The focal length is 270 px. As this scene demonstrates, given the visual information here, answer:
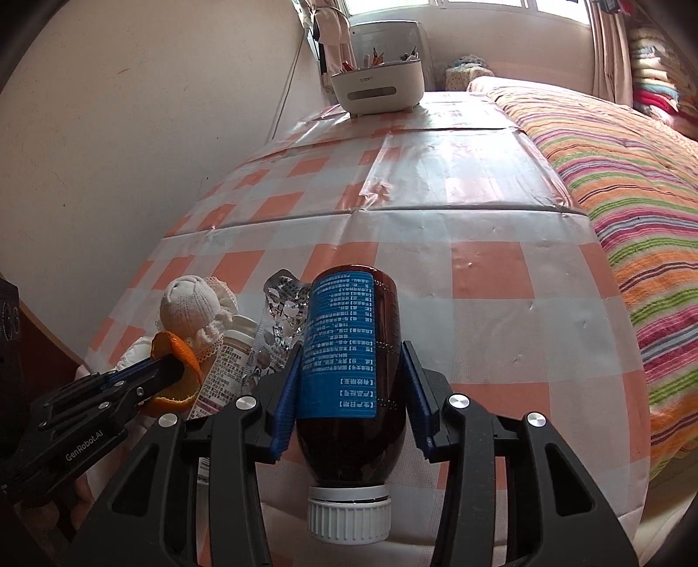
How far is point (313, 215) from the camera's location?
27.2cm

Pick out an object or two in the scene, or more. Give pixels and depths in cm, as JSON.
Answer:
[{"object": "foil blister pack", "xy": [279, 314], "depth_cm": 16.0}, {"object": "brown bottle", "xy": [354, 349], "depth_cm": 9.4}]

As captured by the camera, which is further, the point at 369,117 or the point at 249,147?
the point at 249,147

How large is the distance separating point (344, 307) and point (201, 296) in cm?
13.3

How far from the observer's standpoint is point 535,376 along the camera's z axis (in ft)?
0.37

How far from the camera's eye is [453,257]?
184 millimetres

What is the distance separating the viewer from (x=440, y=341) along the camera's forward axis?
14.4 cm

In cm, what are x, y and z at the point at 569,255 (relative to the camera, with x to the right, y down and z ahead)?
(16.7, -2.4, 15.4)

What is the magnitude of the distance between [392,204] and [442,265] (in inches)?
3.75

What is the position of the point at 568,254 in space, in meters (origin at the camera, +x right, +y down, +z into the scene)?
(0.166, -0.024, 0.154)

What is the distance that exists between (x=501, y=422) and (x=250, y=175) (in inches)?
19.65

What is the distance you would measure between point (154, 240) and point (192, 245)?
326 mm

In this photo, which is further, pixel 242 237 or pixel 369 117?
pixel 369 117

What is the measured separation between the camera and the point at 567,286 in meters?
0.14

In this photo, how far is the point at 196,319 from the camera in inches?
6.81

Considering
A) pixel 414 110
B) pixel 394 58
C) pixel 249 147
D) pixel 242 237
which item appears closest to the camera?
pixel 242 237

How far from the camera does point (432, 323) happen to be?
15.4cm

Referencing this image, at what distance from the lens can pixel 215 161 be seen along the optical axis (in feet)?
2.14
